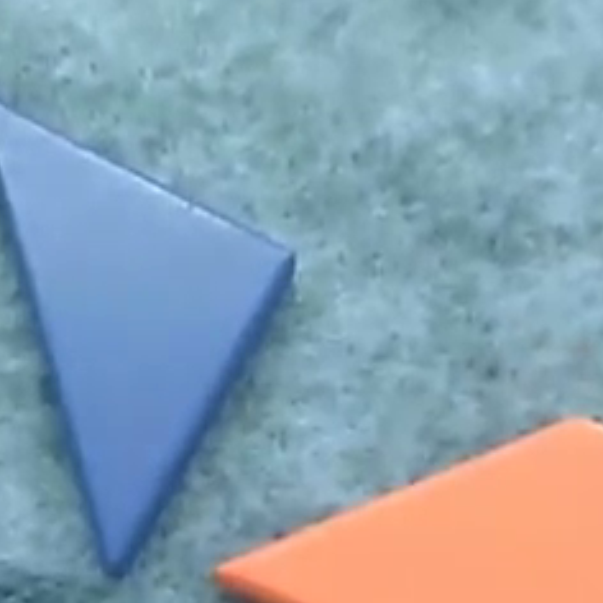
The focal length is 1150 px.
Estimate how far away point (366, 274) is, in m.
0.160
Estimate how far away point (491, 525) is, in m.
0.144
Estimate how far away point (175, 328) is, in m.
0.149
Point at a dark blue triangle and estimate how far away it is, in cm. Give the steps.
Location: (134, 320)
Opposite edges: (39, 338), (293, 269)
Span in pixels = sqrt((293 - 39)^2 + (338 - 269)^2) = 263 px
Physical span ≈ 3.5 cm
Depth = focal length * physical span / span in pixels = 1150 * 3.5 / 263 = 15.3 cm
